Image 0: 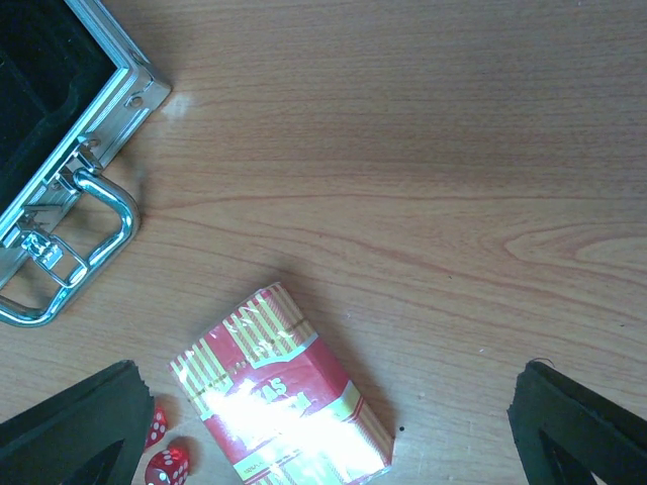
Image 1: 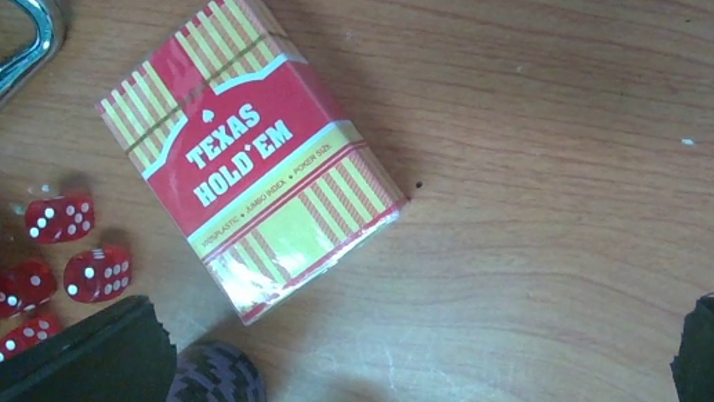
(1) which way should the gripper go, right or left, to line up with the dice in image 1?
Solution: left
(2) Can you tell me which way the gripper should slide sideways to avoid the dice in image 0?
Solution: right
